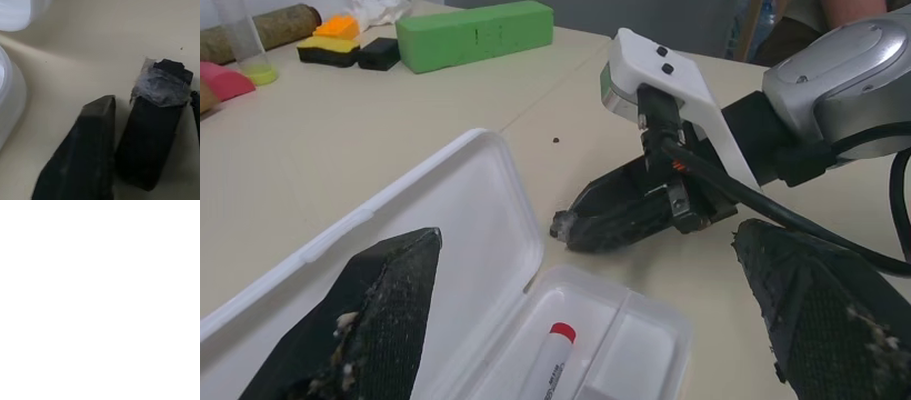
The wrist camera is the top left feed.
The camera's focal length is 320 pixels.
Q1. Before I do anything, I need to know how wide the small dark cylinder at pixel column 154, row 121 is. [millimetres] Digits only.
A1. 15

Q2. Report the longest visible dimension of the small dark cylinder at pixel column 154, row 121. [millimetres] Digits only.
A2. 41

